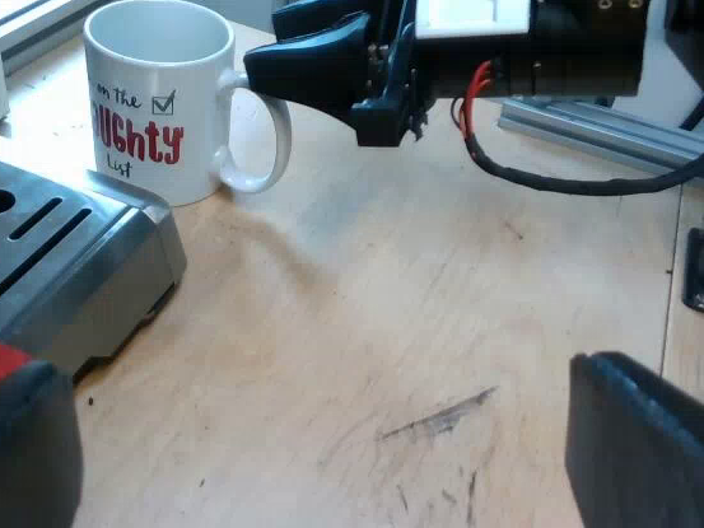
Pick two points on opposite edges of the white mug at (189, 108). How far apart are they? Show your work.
Actual size ~ 11.8 cm
Edges: (179, 0), (198, 200)
Apparent size = sqrt((198 - 179)**2 + (200 - 0)**2) = 201 px
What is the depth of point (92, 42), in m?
0.40
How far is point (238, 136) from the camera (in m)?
0.52
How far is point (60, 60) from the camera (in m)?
0.57
